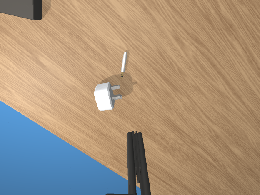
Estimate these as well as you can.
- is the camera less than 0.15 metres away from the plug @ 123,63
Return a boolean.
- False
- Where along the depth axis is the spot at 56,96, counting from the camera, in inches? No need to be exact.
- 13 inches
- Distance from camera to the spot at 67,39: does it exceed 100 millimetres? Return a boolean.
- True
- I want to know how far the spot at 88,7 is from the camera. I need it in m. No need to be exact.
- 0.25 metres
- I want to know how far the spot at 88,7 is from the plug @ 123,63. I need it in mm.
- 104 millimetres
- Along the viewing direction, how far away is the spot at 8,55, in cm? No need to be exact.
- 28 centimetres
